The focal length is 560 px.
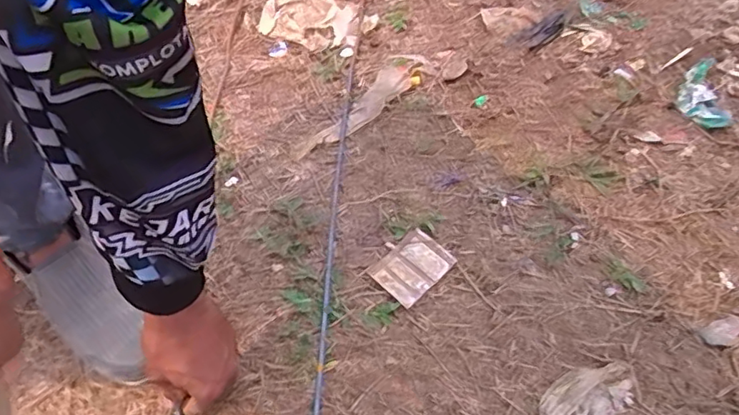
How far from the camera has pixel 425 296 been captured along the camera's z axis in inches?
23.60

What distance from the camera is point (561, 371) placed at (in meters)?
0.54

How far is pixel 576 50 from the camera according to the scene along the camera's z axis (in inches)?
32.66

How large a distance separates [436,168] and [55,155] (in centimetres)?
45.6

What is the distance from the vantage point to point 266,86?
0.81m

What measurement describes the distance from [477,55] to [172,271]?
0.60 metres

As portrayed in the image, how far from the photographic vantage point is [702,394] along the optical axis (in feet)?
1.70

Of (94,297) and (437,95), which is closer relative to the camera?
(94,297)

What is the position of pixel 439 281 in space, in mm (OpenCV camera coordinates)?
(77, 80, 609)

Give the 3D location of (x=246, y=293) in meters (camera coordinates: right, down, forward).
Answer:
(-0.136, 0.095, 0.617)

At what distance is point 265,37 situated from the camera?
86.5 centimetres

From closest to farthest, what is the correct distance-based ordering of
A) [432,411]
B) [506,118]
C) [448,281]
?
[432,411]
[448,281]
[506,118]

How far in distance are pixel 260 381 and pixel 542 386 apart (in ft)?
0.89

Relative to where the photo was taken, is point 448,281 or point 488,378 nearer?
point 488,378

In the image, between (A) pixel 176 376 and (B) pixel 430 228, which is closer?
(A) pixel 176 376

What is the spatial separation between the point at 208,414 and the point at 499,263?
0.34m

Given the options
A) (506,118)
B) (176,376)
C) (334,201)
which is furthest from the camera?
(506,118)

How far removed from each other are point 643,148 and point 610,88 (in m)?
0.11

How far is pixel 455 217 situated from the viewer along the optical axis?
654 millimetres

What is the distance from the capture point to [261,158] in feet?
2.39

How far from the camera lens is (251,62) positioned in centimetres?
83.3

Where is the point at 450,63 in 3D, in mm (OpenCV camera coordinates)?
(116, -206, 801)

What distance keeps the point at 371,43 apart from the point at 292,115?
176 millimetres
